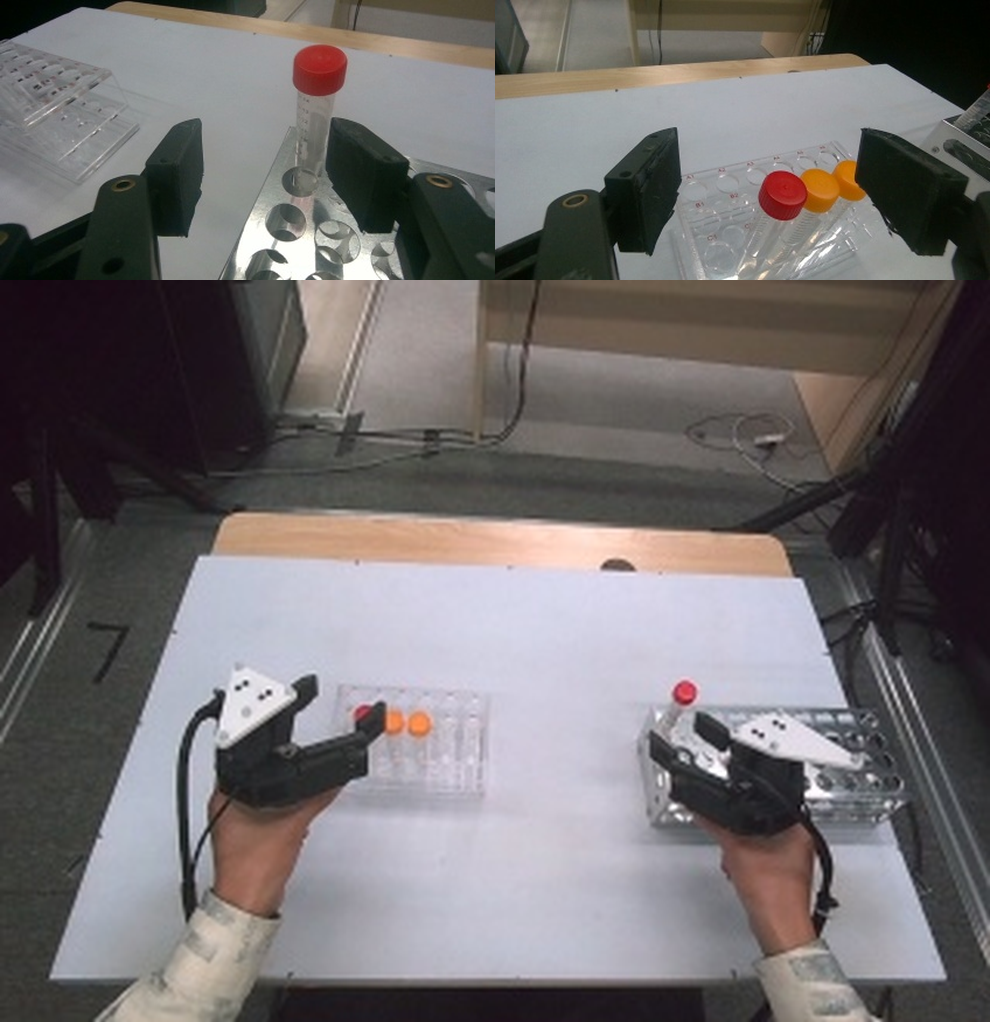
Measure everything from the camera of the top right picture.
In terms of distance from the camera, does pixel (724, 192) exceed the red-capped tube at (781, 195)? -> Yes
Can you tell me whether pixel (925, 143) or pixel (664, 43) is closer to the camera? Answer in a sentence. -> It looks like pixel (925, 143) is nearer.
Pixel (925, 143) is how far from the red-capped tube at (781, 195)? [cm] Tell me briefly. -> ~30.1 cm
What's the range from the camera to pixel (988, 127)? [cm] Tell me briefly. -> Close to 29.8 cm.
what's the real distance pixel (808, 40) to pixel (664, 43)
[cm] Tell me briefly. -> Looks like 113.6 cm.
